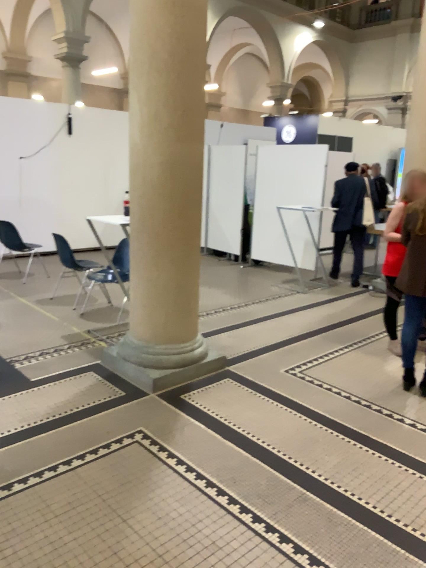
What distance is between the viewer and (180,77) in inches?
123

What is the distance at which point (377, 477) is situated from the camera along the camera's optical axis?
2541mm

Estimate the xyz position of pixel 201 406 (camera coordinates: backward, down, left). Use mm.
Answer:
(-3211, 834, 81)

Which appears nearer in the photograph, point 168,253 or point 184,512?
point 184,512

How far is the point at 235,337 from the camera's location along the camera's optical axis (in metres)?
4.45

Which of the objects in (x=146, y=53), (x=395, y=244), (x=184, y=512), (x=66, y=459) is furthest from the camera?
(x=395, y=244)

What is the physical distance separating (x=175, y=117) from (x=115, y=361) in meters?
1.82

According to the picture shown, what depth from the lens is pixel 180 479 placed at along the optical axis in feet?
8.04

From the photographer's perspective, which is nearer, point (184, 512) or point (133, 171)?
point (184, 512)

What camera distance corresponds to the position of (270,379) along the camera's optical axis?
144 inches

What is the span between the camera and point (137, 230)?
337cm

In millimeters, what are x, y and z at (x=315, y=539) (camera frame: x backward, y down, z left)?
(-2096, 1130, -445)

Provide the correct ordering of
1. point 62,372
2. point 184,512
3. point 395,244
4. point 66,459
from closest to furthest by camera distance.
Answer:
1. point 184,512
2. point 66,459
3. point 62,372
4. point 395,244

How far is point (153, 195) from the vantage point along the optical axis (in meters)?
3.27

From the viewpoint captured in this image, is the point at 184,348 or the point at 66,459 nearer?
the point at 66,459

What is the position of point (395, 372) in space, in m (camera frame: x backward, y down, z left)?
(-3.88, 0.74, -1.47)

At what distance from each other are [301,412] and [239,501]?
101cm

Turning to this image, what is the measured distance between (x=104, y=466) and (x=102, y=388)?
0.91 m

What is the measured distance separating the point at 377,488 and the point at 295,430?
2.05ft

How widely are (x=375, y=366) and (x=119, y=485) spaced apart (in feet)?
8.01

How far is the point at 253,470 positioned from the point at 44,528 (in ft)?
3.46

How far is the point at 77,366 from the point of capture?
3.72 m

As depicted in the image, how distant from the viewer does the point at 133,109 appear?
10.4ft
